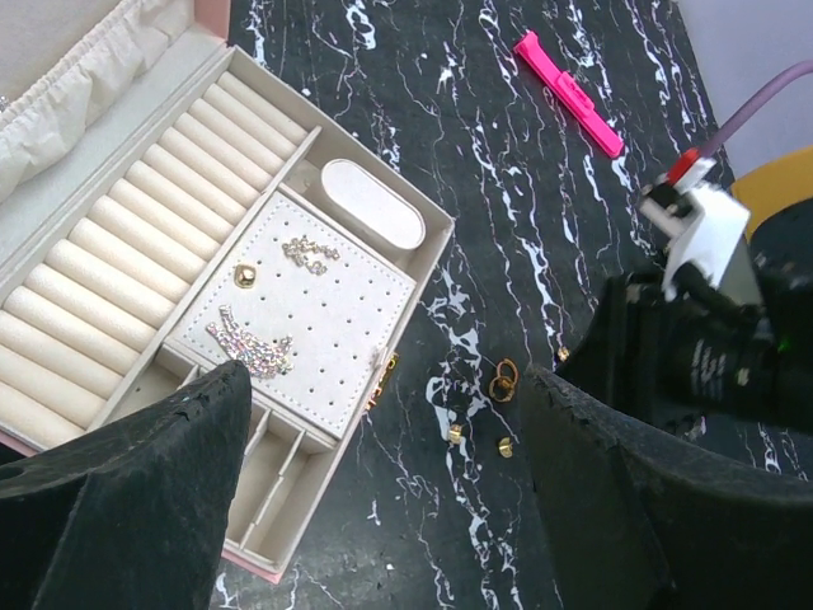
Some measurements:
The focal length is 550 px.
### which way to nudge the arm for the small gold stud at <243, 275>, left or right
Left.

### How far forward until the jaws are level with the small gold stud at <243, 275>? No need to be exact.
11 cm.

